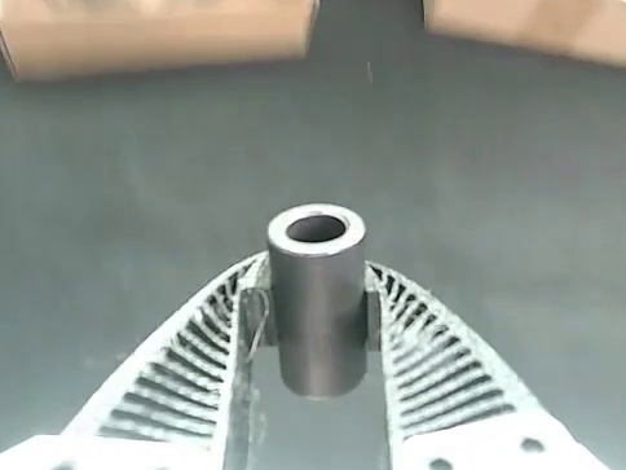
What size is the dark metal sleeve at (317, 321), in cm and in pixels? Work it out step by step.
Real size ≈ 4.1 cm
Opposite edges: (316, 205), (319, 397)
Apparent size = √((319 - 316)² + (397 - 205)²) = 192 px
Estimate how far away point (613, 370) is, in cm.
27.2
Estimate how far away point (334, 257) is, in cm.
10.7
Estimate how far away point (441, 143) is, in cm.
32.9
